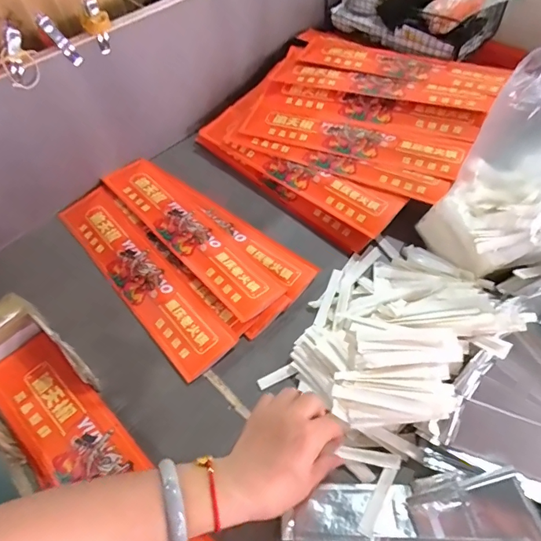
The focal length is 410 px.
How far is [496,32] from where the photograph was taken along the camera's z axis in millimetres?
713

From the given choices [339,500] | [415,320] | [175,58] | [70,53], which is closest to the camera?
[339,500]

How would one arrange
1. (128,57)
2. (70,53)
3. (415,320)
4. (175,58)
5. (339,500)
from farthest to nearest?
(175,58) > (128,57) > (70,53) > (415,320) > (339,500)

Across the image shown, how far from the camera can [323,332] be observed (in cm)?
46.4

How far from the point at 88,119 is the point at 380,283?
1.505ft

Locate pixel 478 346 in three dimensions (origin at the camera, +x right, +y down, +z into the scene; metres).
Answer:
(0.205, 0.075, 0.410)

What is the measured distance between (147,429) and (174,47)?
20.64 inches

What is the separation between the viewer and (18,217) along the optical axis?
0.592 m

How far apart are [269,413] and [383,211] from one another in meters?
0.305

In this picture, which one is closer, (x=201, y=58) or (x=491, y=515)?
(x=491, y=515)

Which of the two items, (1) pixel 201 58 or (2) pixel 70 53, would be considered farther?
(1) pixel 201 58

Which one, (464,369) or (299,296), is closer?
(464,369)

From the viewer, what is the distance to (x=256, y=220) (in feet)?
1.992

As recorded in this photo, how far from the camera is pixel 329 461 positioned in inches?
15.21

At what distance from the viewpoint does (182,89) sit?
671mm

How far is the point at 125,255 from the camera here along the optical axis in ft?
1.825

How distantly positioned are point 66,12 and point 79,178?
22.6 cm

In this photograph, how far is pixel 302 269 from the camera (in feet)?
1.768

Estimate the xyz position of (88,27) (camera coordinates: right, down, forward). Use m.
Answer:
(-0.217, -0.290, 0.495)

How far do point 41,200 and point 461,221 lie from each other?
1.841 feet

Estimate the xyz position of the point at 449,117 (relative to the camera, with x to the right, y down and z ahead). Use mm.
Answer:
(254, -217, 590)

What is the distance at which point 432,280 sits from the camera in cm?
46.5

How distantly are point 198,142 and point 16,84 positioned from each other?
26.1cm
